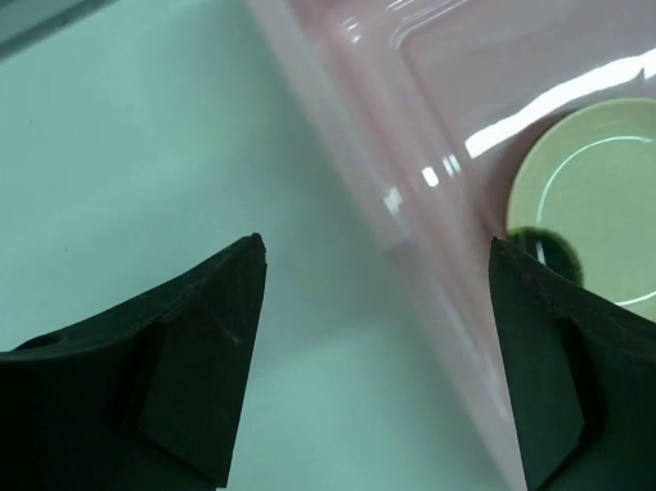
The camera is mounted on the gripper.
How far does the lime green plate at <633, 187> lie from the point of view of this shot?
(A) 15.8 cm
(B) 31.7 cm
B
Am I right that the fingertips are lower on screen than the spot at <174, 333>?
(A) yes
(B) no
B
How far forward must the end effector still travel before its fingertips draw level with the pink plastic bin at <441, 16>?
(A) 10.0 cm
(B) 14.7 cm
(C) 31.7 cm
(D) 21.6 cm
D
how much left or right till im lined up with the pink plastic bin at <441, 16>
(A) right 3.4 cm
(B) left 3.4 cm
A
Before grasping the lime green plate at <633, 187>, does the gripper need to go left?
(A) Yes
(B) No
B
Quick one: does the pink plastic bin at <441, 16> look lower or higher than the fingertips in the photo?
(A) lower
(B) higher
B
